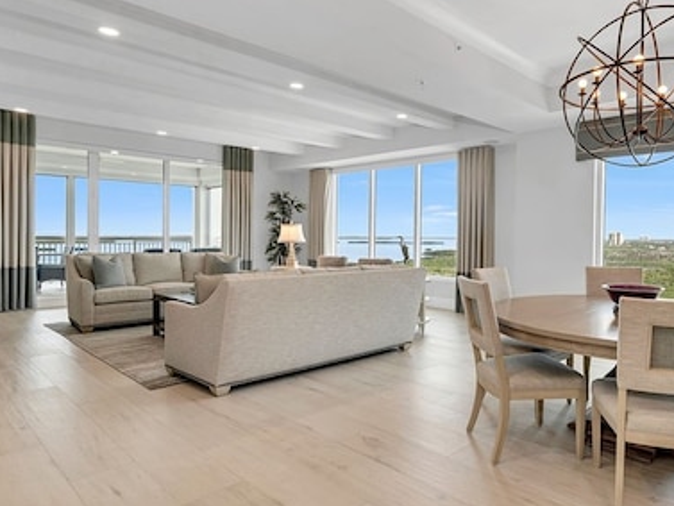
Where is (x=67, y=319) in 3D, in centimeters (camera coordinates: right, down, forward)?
(-334, 85, 674)

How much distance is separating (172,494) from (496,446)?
4.97 ft

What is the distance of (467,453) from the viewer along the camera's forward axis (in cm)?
247

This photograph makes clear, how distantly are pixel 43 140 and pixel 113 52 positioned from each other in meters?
3.81

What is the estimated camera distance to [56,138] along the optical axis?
7.67 m

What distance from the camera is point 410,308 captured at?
184 inches

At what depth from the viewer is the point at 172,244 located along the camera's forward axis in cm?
910

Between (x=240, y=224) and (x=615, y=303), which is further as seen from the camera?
(x=240, y=224)

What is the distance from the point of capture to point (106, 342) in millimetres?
5313

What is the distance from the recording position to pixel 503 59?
4.34 m

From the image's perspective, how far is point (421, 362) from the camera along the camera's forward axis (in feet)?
14.2

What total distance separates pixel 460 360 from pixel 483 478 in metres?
2.19

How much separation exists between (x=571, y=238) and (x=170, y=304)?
4227 mm

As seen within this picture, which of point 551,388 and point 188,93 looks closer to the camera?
point 551,388

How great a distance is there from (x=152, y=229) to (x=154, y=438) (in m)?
6.54

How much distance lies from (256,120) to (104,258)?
107 inches

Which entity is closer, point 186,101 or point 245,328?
point 245,328

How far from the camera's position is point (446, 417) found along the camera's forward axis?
299 centimetres

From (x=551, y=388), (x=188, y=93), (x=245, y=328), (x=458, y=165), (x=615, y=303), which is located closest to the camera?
(x=551, y=388)

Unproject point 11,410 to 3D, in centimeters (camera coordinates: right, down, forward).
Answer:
(-200, 99, 337)

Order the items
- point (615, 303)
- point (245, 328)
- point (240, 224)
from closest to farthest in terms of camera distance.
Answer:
point (615, 303), point (245, 328), point (240, 224)

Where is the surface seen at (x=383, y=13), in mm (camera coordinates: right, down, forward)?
(331, -1604, 3303)

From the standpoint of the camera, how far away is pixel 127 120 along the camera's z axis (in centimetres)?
733
